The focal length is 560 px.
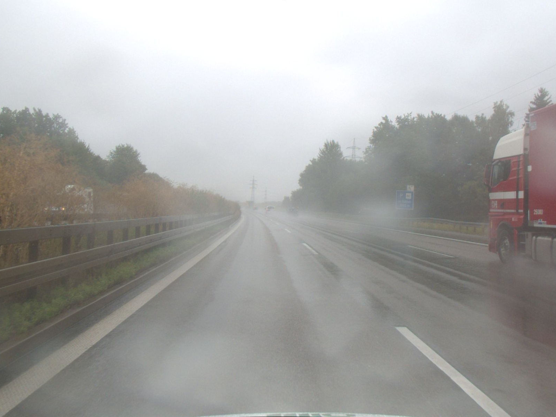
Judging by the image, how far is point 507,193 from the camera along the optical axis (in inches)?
642

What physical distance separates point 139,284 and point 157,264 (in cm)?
283

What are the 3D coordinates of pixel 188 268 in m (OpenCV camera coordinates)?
(-2.23, 1.42, 14.08)

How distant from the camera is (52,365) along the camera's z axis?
545 cm

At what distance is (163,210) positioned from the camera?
22.0 m

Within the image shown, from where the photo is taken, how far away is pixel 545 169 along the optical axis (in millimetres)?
14295

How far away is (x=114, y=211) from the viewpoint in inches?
611

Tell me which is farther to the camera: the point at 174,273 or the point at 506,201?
the point at 506,201

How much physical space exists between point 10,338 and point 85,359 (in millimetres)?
820

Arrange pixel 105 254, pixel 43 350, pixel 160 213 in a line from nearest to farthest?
pixel 43 350 < pixel 105 254 < pixel 160 213

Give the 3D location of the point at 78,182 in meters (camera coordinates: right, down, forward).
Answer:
(-4.08, -0.50, 11.48)

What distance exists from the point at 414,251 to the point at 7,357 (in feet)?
199

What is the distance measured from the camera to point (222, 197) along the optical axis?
44.6 metres

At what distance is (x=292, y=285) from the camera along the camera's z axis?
11055 mm

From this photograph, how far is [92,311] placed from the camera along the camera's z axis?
308 inches

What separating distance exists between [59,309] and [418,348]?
4412mm

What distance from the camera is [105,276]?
946 centimetres

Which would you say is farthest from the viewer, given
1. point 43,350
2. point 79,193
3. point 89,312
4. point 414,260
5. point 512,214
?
point 414,260

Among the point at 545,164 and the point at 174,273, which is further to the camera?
the point at 545,164

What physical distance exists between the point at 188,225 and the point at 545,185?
48.6 feet

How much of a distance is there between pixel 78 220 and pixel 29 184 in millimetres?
2224

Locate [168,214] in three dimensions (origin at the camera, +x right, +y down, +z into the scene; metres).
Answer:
(-4.28, 0.24, 21.91)

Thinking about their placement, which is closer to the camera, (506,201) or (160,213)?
(506,201)
